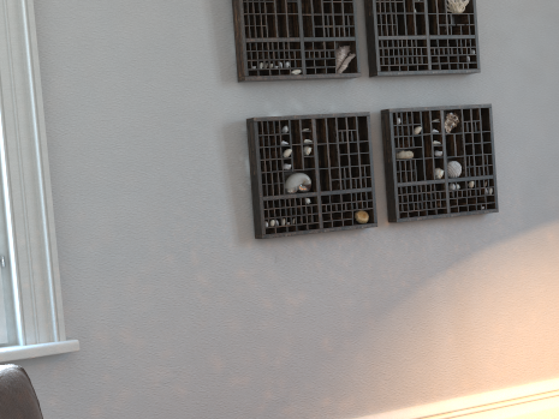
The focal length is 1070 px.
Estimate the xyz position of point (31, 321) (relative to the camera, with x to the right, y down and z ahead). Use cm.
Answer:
(-77, 35, 328)

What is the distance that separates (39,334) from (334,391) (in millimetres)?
1098

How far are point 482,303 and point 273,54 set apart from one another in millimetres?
1274

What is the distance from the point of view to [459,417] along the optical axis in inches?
158

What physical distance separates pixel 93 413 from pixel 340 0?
1.67 m

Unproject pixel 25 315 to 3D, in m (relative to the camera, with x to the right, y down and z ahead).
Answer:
(-0.78, 0.33, 3.27)

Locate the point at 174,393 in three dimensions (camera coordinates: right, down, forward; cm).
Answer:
(-35, 61, 350)

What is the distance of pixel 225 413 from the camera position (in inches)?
141

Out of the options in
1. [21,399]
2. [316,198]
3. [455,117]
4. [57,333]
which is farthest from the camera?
[455,117]

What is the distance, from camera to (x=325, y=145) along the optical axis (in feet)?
12.3

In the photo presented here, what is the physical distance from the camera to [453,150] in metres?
4.00

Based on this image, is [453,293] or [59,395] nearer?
[59,395]

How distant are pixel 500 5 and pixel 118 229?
5.96 feet

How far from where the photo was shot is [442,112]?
3973 millimetres

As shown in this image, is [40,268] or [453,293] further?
[453,293]

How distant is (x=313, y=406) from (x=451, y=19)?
5.00 ft

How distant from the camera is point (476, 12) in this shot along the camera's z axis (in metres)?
4.08

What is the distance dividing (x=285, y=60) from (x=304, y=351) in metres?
1.02

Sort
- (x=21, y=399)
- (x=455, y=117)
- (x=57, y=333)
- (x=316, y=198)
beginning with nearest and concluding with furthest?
(x=21, y=399)
(x=57, y=333)
(x=316, y=198)
(x=455, y=117)

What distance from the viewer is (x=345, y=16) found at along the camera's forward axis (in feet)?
12.6

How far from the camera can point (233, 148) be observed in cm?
365

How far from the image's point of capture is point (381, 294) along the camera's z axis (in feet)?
12.8
